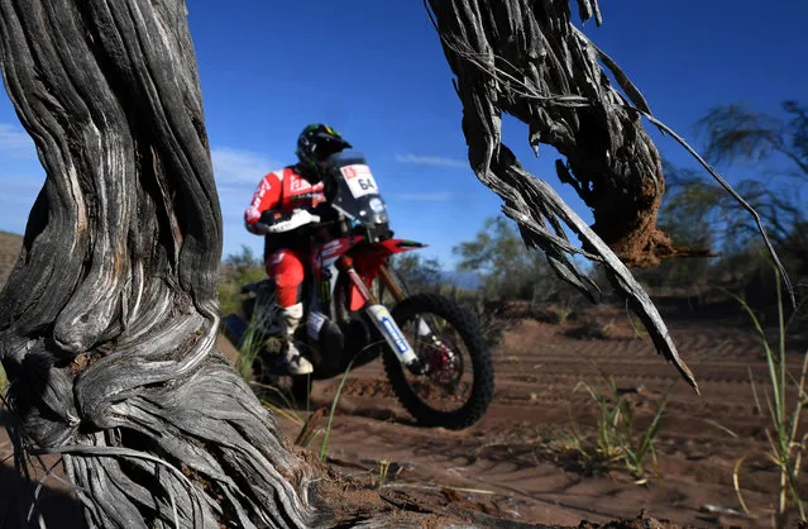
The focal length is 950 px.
width of the front fork (centimetres)? Write numbers in words.
Twenty-one centimetres
If I'm looking through this camera, how far away is the front fork (centimetres)? Write numbers in words.
Four hundred eighty-seven centimetres
